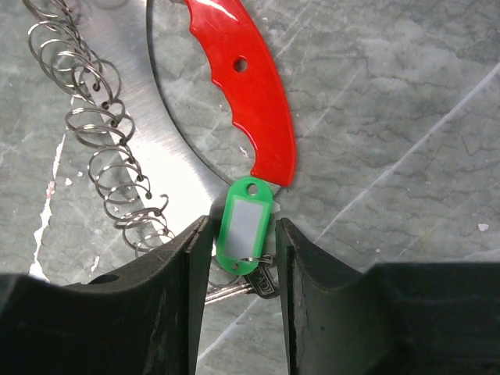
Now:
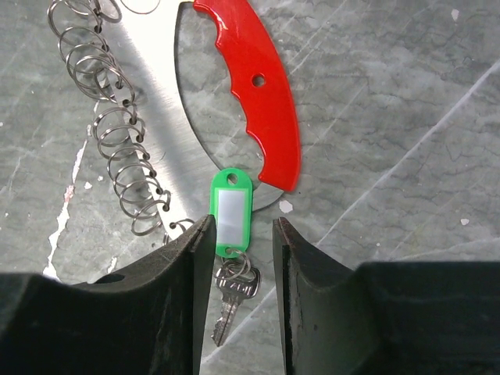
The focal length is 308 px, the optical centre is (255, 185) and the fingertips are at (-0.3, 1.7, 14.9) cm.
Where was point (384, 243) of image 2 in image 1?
[385, 249]
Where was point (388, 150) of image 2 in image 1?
[390, 143]
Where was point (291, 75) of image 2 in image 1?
[277, 58]
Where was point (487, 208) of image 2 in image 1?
out of view
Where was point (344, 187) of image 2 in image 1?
[338, 185]
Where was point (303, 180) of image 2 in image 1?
[296, 177]
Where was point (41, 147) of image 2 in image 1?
[22, 142]
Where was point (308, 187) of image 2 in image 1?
[298, 185]
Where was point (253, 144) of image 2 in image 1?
[236, 137]
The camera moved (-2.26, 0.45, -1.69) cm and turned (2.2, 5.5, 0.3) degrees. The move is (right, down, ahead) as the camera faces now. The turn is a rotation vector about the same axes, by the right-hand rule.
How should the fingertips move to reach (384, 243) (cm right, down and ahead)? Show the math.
In image 1: (385, 249)
Lens distortion: small
Without the rotation = (385, 249) rotated by (-2.2, -5.5, -0.3) degrees = (353, 258)
Shift in x = 353 - 384 = -31 px
Pixels from centre = 353 - 255 = 98 px
Depth = (focal length * move right - pixels from centre * move ahead) / shift = (308 * (-2.26) - 98 * (-1.69)) / (-31) = (-696.08 - (-165.62)) / (-31) = -530.46 / (-31) = 17.1 cm
Right of the camera = (x - centre x) * depth / focal length = (384 - 255) * 17.1 / 308 = 7.2 cm
Down from the camera = (y - centre y) * depth / focal length = (243 - 185) * 17.1 / 308 = 3.2 cm
From the fingertips = (right, down, depth) - fingertips = (7.2, 3.2, 17.1) - (-0.3, 1.7, 14.9) = (7.5, 1.5, 2.2) cm
Between the fingers? no
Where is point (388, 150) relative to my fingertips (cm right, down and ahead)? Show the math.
In image 1: (390, 143)
Lens distortion: small
Without the rotation = (390, 143) rotated by (-2.2, -5.5, -0.3) degrees = (355, 156)
Shift in x = 355 - 388 = -33 px
Pixels from centre = 355 - 255 = 100 px
Depth = (focal length * move right - pixels from centre * move ahead) / shift = (308 * (-2.26) - 100 * (-1.69)) / (-33) = (-696.08 - (-169)) / (-33) = -527.08 / (-33) = 16.0 cm
Right of the camera = (x - centre x) * depth / focal length = (388 - 255) * 16.0 / 308 = 6.9 cm
Down from the camera = (y - centre y) * depth / focal length = (150 - 185) * 16.0 / 308 = -1.8 cm
From the fingertips = (right, down, depth) - fingertips = (6.9, -1.8, 16.0) - (-0.3, 1.7, 14.9) = (7.2, -3.5, 1.1) cm
Between the fingers? no
